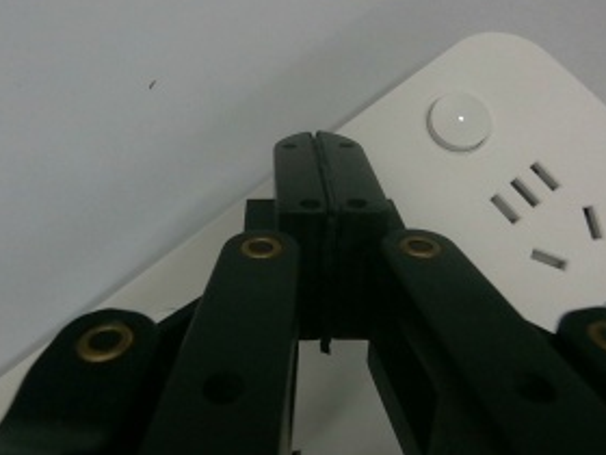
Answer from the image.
Give me the width of the round button, please. 1.5 centimetres.
